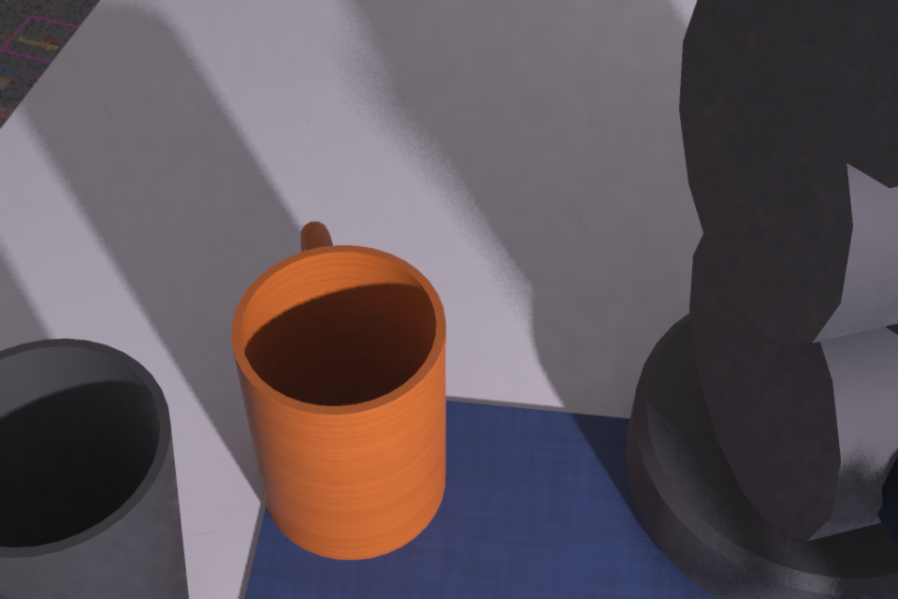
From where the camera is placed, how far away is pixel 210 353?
1.688ft

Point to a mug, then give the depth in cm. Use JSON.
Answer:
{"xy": [341, 357], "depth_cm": 47.0}

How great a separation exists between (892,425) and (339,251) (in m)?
0.180

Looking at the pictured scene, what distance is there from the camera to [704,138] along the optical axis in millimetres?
363

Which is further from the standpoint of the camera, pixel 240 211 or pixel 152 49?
pixel 152 49

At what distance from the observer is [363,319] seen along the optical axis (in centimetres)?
45.3

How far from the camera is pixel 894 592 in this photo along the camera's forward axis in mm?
417

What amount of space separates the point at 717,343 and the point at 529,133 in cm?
21.1

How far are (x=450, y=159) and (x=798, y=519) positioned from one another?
26.2 cm

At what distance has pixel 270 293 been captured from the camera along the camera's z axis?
0.425m

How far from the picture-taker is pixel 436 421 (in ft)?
1.392

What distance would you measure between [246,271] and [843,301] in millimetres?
295

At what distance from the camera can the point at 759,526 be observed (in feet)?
1.397

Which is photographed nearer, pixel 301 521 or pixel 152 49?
pixel 301 521

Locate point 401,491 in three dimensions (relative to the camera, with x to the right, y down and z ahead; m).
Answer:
(-0.016, 0.063, 0.432)

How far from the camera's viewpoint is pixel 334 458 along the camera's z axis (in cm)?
40.5

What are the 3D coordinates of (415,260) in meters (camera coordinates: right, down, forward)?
(-0.014, -0.016, 0.545)

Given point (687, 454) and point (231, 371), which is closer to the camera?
point (687, 454)
